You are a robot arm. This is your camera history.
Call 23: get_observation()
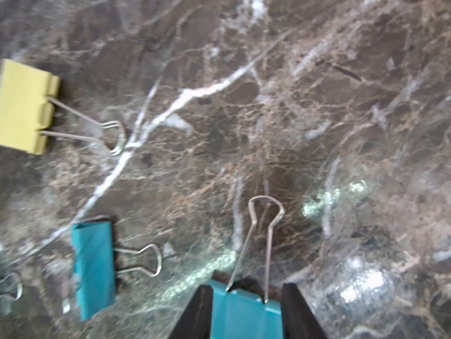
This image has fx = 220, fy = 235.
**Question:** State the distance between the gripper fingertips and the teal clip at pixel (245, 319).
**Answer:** about 3.8 centimetres

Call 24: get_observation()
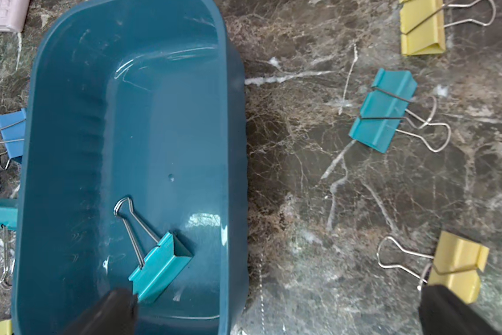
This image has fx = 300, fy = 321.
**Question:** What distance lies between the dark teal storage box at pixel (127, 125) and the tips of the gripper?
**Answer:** about 23.0 centimetres

